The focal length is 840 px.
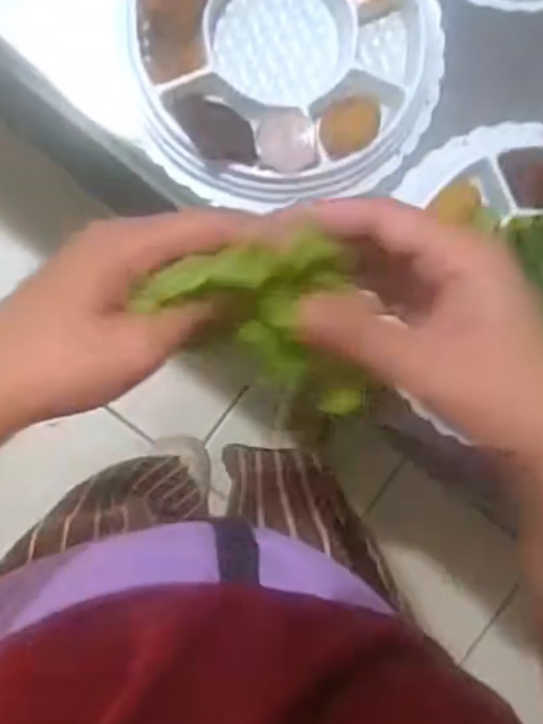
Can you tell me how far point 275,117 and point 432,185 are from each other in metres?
0.116

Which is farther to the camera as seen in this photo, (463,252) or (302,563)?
(302,563)

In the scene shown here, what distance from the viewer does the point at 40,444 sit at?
4.150ft

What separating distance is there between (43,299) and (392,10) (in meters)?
0.413

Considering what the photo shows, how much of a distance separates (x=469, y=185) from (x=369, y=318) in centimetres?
32.4

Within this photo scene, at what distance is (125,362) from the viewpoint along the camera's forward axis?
0.966 ft

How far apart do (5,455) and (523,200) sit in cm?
91.0

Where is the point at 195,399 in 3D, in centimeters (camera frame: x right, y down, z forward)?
(-12.6, 6.3, 136.7)

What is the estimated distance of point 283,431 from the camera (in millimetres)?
1337

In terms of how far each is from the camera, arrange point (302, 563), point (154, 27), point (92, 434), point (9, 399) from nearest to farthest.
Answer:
point (9, 399)
point (302, 563)
point (154, 27)
point (92, 434)

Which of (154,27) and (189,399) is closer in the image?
(154,27)

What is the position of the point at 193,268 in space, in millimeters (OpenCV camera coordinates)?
(-28, -33, 306)

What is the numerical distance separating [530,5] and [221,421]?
865 millimetres

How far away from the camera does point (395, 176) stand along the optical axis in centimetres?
59.9

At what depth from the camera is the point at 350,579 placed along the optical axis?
0.478 m

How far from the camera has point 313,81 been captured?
59.5 cm

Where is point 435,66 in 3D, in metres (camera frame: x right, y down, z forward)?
(0.114, -0.204, 0.599)

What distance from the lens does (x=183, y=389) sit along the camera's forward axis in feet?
4.495

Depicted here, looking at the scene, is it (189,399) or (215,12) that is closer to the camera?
(215,12)

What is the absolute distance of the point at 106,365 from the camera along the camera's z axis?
0.293 metres

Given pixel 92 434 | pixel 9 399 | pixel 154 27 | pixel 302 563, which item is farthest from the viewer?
pixel 92 434

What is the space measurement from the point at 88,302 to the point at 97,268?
0.013 metres

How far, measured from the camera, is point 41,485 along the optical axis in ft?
4.141
